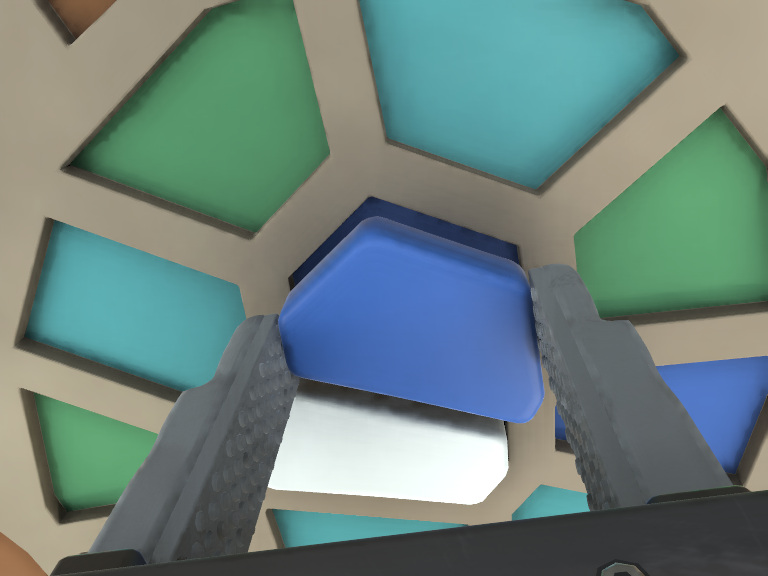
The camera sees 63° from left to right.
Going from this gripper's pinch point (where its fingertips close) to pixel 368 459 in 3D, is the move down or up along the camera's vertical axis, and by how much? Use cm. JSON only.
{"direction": "down", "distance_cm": 3.9}

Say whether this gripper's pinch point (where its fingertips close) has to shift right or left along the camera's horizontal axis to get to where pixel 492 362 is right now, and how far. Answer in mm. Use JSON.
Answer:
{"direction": "right", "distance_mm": 19}

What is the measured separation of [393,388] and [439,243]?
3.6cm

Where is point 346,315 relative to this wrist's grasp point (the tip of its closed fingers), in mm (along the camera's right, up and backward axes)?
(-14, 3, 11)

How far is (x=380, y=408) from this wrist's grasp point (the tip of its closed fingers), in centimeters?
3.2

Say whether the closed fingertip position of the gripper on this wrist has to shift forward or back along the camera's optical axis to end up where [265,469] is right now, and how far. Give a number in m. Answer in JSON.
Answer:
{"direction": "back", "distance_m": 0.028}

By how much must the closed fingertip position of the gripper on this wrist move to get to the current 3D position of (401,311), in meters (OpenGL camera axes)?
(-0.002, 0.004, 0.012)

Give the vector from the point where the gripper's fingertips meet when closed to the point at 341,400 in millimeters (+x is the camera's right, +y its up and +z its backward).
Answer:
(-17, -21, -20)

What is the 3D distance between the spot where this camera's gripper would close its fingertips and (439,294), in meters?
0.02

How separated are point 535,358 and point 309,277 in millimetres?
55

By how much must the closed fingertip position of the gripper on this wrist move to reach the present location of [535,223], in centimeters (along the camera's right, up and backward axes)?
(3.1, 2.5, -0.2)

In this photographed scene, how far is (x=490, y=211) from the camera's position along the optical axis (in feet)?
0.50

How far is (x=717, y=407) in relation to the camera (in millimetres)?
181

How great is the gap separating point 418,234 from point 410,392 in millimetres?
38

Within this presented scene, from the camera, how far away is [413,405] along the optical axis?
0.18m

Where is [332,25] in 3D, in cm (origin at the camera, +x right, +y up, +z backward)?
(-1.1, 5.7, -13.7)

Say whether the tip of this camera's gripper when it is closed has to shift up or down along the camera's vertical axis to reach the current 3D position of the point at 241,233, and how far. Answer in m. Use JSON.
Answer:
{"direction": "up", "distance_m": 0.023}

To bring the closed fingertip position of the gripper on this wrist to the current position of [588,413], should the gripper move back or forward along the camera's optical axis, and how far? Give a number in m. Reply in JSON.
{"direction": "back", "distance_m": 0.057}

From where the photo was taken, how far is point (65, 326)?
181 millimetres

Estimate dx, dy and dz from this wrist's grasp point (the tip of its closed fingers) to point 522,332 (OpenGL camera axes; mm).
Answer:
(25, -1, 11)
